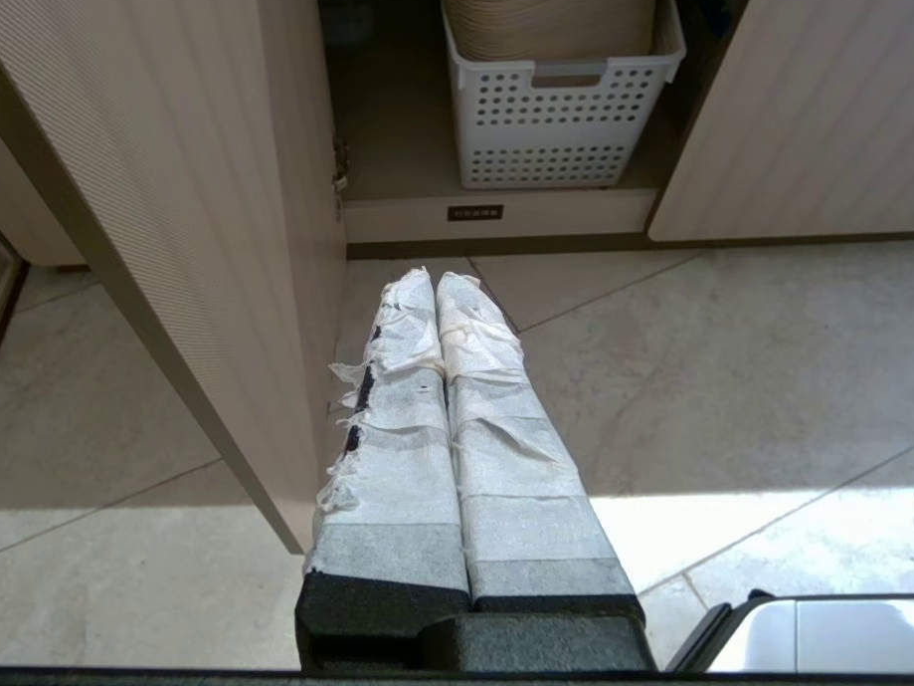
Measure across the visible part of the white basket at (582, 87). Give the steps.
Actual size ≈ 24.6 cm
Edge pixels: (456, 110), (674, 72)
Apparent size = √((674 - 456)² + (110 - 72)²) = 221 px
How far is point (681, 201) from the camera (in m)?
0.80
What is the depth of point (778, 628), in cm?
42.2
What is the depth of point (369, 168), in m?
0.92
